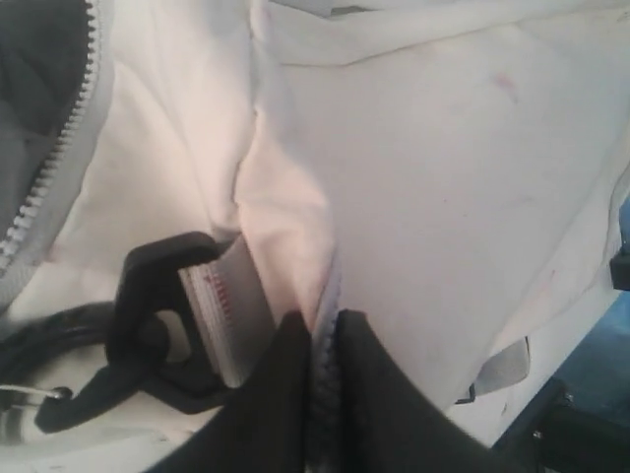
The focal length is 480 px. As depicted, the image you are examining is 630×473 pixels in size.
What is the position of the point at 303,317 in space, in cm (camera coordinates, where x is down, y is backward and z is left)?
(2.3, -11.0, 0.2)

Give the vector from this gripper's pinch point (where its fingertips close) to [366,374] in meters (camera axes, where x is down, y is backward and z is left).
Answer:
(-0.004, 0.033, -0.008)

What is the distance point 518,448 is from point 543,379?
0.083 meters

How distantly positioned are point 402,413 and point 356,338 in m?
0.026

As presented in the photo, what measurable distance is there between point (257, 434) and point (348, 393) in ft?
0.069

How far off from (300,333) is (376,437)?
3.6 cm

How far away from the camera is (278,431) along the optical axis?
7.0 cm

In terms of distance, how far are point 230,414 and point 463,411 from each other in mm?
447

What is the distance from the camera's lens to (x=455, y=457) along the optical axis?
6.3 centimetres

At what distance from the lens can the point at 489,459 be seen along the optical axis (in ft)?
0.207

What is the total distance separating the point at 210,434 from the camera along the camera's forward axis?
0.227 feet

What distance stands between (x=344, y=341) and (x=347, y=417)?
25mm

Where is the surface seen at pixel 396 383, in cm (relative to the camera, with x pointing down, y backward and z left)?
(2.9, -8.4, -1.4)

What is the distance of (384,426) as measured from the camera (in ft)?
0.233

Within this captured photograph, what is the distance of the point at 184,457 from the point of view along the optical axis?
6.3cm

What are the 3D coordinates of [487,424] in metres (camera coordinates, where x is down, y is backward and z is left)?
(0.210, -0.491, -0.175)

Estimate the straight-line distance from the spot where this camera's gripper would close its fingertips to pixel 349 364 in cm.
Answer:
3.0

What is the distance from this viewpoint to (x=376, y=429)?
70 mm

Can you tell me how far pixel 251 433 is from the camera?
0.069 metres

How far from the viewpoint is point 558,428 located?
52.9 cm
